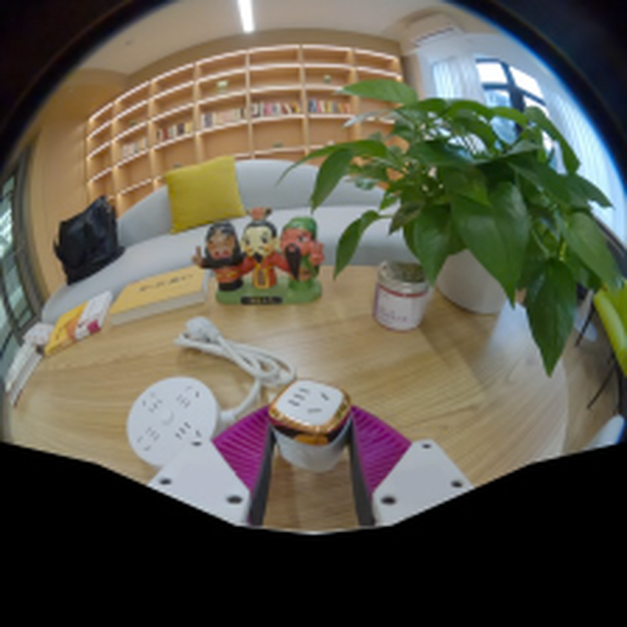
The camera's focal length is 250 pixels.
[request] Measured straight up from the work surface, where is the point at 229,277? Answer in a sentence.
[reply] It's 3.5 cm up.
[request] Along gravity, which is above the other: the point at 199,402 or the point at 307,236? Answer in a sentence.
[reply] The point at 307,236 is higher.
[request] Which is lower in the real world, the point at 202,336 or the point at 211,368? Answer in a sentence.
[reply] The point at 211,368 is lower.
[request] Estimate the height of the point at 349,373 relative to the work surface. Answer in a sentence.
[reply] It's 0.0 cm up.
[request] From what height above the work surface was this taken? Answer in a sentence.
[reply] The camera is at 19.9 cm.
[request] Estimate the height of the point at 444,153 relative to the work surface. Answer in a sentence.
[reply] Its height is 21.8 cm.
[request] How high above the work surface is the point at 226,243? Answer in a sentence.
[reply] It's 9.2 cm up.
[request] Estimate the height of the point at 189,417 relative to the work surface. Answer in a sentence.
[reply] Its height is 3.0 cm.
